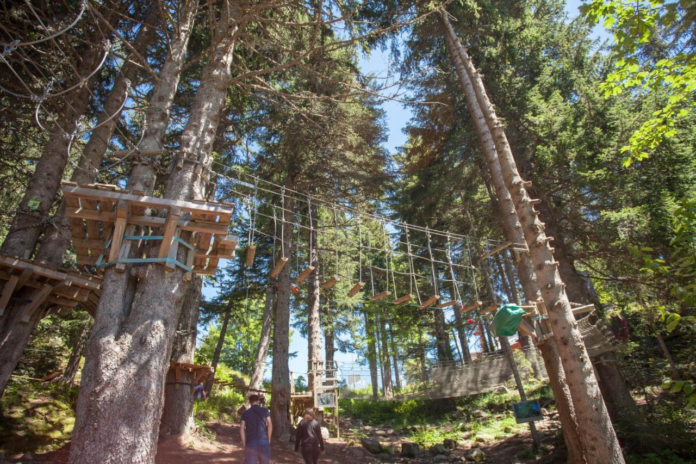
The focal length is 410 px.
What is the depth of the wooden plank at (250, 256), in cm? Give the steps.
Edge pixels: (252, 244), (248, 266)
True size ~ 25.2 cm
Size in the image = sqrt((252 - 248)**2 + (266 - 244)**2) = 22 px
Depth = focal length * true size / size in the image = 410 * 25.2 / 22 = 469.6 cm
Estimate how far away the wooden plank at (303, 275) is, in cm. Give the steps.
Edge pixels: (313, 265), (296, 283)
True size ~ 32.0 cm
Size in the image = sqrt((313 - 296)**2 + (283 - 265)**2) = 25 px
Depth = focal length * true size / size in the image = 410 * 32.0 / 25 = 524.8 cm
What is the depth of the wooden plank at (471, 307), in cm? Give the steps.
Edge pixels: (460, 312), (482, 302)
True size ~ 36.8 cm
Size in the image = sqrt((482 - 460)**2 + (312 - 302)**2) = 24 px
Depth = focal length * true size / size in the image = 410 * 36.8 / 24 = 628.7 cm
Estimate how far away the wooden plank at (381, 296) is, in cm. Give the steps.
Edge pixels: (371, 300), (390, 291)
True size ~ 31.4 cm
Size in the image = sqrt((390 - 371)**2 + (300 - 291)**2) = 21 px
Depth = focal length * true size / size in the image = 410 * 31.4 / 21 = 613.0 cm
